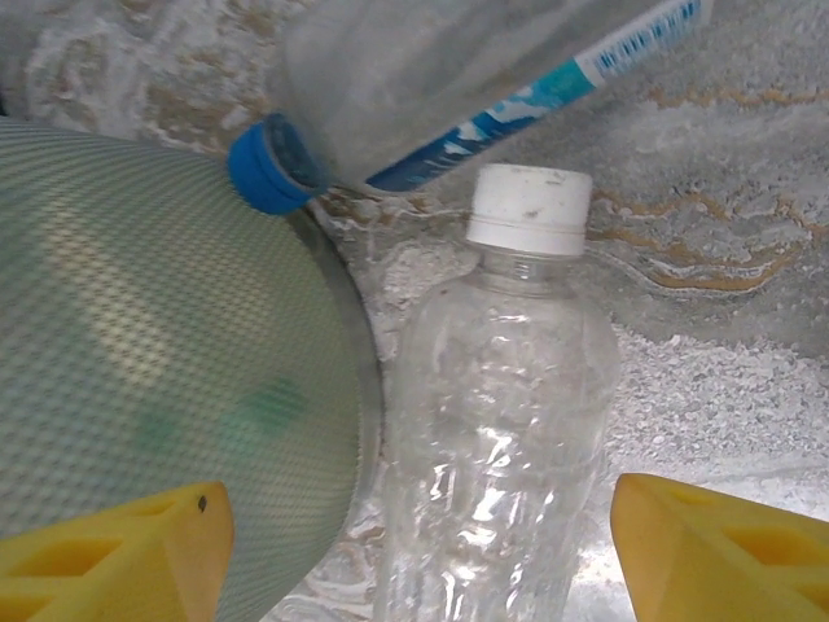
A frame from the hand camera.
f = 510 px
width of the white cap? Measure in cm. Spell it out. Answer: three centimetres
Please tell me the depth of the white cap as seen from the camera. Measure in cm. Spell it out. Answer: twelve centimetres
